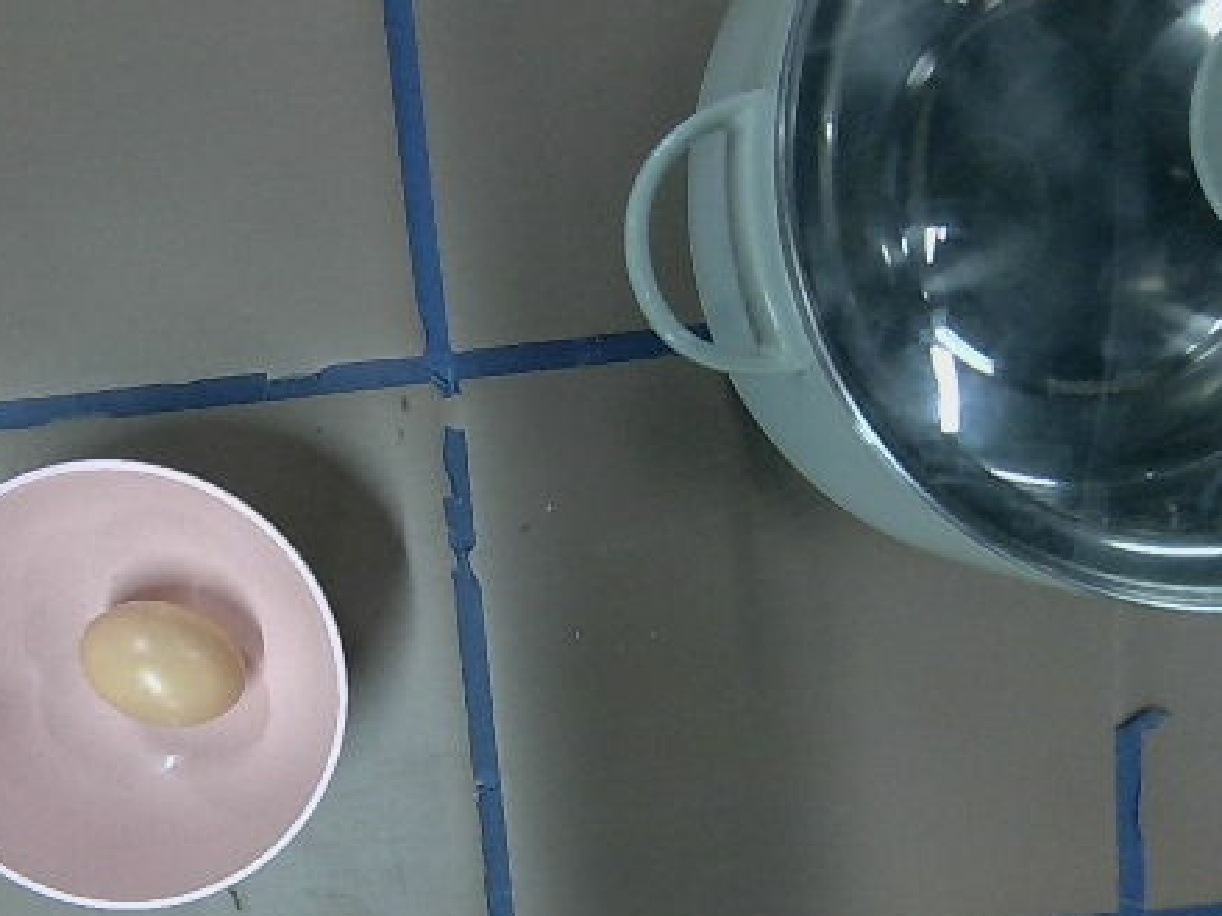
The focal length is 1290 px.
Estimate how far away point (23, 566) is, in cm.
45.9
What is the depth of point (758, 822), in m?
0.49
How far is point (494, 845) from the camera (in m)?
0.49
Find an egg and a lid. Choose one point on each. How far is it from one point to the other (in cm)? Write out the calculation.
Egg: at (160, 658), depth: about 45.0 cm
Lid: at (1056, 288), depth: about 32.3 cm
Difference across the image: about 27.2 cm
Depth difference = 45.0 - 32.3 = 12.7 cm
Total distance = sqrt(difference across the image^2 + depth difference^2) = sqrt(27.2^2 + 12.7^2) = 30.0 cm
